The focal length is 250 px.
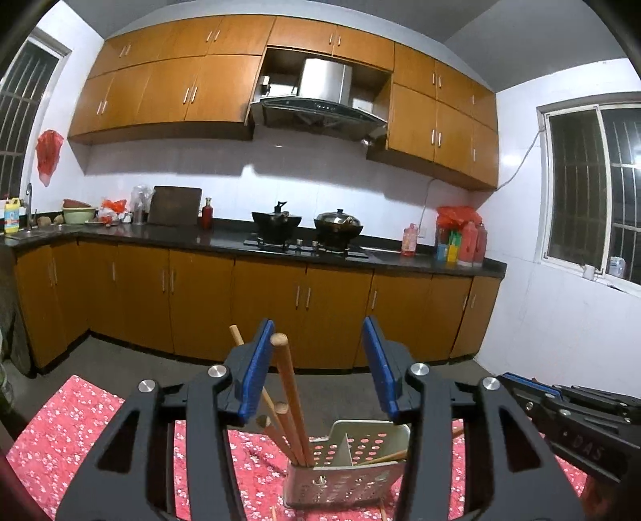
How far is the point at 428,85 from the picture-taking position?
4.618ft

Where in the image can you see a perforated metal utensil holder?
[349, 477]

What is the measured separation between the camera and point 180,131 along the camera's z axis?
1.382 meters

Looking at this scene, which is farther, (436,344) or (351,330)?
(436,344)

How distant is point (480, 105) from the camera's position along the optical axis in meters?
1.506

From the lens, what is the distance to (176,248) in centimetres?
115.7

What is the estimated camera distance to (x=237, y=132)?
1.467 meters

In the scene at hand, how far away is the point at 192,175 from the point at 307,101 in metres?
1.010

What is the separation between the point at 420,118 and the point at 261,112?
1.100 m

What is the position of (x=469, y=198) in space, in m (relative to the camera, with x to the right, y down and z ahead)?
(1.458, -0.607, 2.047)

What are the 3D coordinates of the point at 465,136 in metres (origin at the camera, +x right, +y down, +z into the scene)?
(1.156, -0.988, 1.538)

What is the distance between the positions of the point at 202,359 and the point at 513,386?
5.237 ft

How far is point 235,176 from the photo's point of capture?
1.678 metres

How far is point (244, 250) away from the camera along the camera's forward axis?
1229 mm

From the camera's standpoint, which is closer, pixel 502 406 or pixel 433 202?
pixel 502 406

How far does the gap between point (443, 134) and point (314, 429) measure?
6.763 feet

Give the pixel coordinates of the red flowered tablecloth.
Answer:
(72, 433)

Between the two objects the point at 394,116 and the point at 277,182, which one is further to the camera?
the point at 277,182

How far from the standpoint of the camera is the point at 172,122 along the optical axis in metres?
1.207
